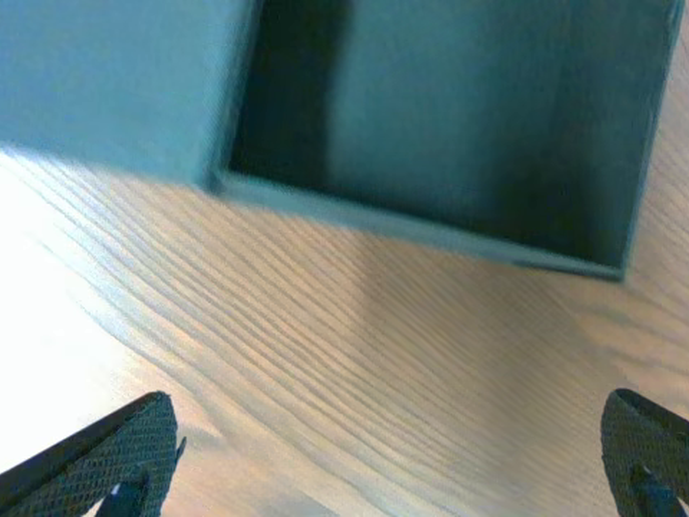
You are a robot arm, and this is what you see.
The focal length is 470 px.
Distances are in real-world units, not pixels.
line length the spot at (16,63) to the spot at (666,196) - 375 mm.
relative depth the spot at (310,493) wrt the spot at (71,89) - 54 mm.
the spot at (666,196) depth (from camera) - 308 mm.
